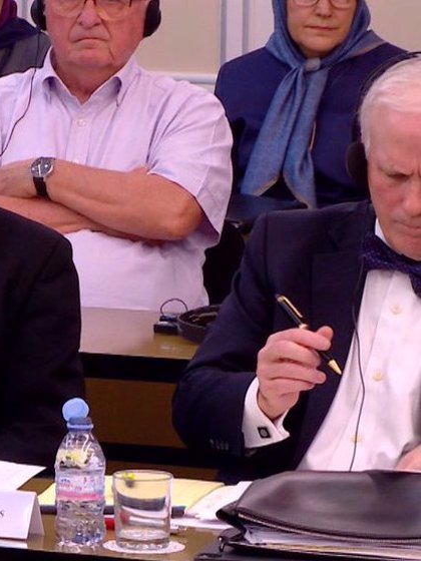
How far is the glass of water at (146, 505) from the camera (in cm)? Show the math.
Edge pixels: (142, 469), (142, 551)
Actual size ~ 10.2 cm
Apparent size = 551 - 469 = 82 px
Focal length ~ 6600 px
Distance from the camera = focal length * actual size / apparent size = 6600 * 10.2 / 82 = 821.0 cm
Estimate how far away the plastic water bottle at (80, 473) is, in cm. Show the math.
Edge pixels: (79, 397), (79, 547)
Actual size ~ 19.0 cm
Apparent size = 547 - 397 = 150 px
Distance from the camera = focal length * actual size / apparent size = 6600 * 19.0 / 150 = 836.0 cm
